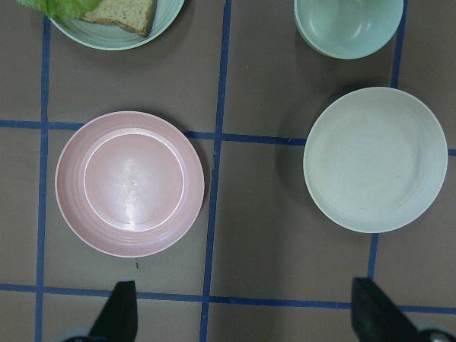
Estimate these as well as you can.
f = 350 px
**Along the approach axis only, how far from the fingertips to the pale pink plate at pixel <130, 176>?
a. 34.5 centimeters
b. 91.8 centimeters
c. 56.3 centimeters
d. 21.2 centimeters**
a. 34.5 centimeters

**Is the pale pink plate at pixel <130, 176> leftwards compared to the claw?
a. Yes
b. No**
a. Yes

